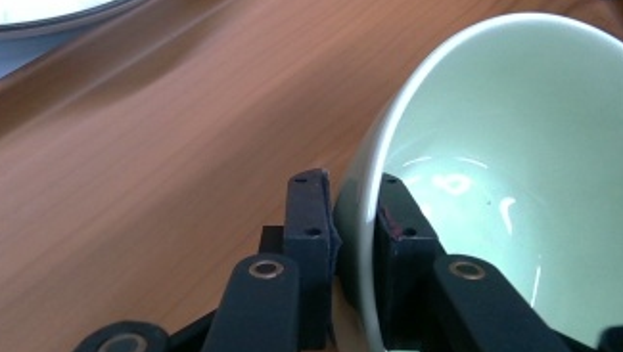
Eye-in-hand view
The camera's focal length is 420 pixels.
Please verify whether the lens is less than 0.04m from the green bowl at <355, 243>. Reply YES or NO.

NO

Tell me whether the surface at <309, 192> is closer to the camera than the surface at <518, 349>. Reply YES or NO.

NO

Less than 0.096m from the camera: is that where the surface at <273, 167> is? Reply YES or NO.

NO

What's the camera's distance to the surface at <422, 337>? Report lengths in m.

The camera is separated from the surface at <422, 337> by 0.08m.

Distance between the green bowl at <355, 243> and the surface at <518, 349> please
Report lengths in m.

The surface at <518, 349> lies at a distance from the green bowl at <355, 243> of about 0.03m.

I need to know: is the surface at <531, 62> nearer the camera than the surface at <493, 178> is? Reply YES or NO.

YES

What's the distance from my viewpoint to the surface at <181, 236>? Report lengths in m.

In camera coordinates, the surface at <181, 236> has a depth of 0.12m.

